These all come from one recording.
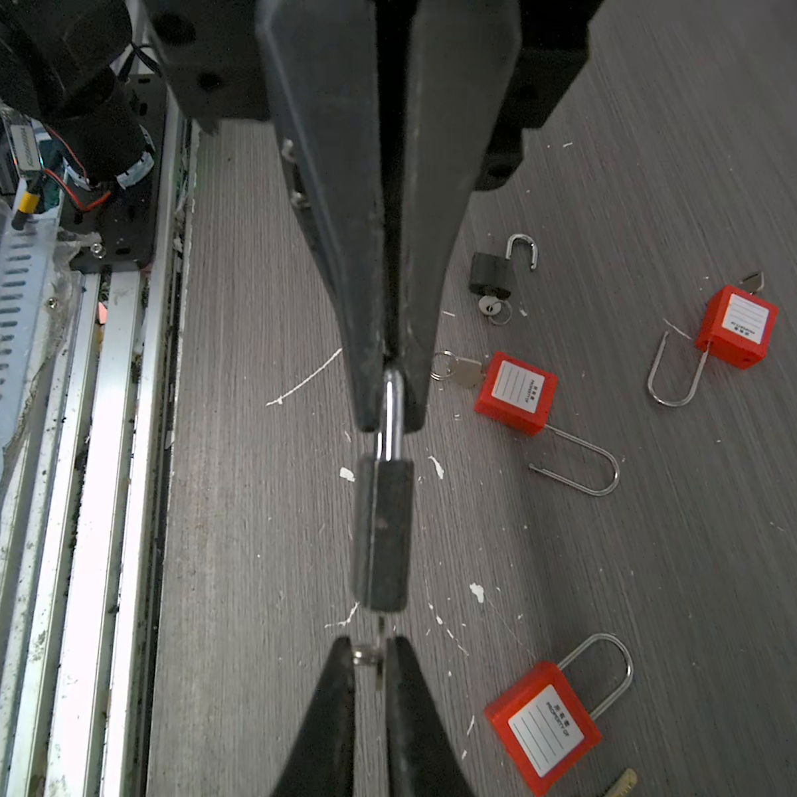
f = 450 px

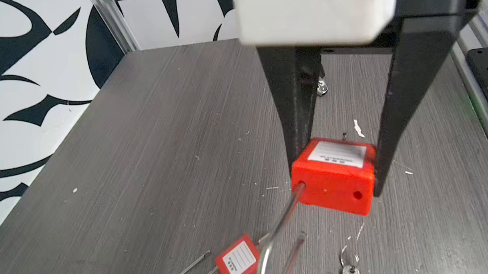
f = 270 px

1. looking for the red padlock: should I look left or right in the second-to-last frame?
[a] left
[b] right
[b]
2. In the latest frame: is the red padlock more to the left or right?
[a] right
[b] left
[a]
